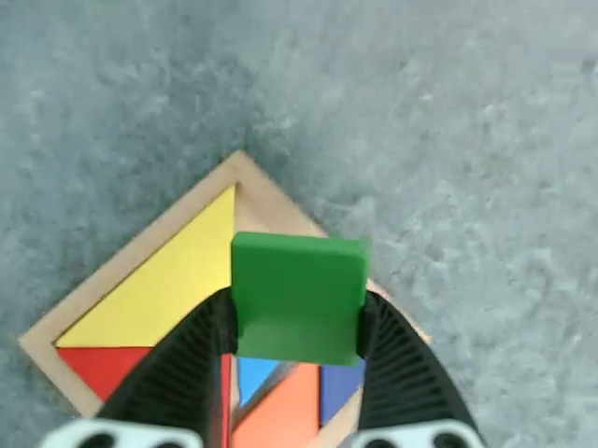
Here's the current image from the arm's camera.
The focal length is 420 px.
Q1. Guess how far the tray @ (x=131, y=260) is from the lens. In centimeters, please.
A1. 17.6 centimeters

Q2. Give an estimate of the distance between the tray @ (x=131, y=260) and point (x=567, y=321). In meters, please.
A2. 0.200 meters

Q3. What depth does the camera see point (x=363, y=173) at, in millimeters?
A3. 203 millimeters

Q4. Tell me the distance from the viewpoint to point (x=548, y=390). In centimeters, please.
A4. 19.4 centimeters

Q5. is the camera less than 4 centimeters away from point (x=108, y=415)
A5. No

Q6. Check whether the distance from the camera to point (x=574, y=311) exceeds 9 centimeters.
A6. Yes

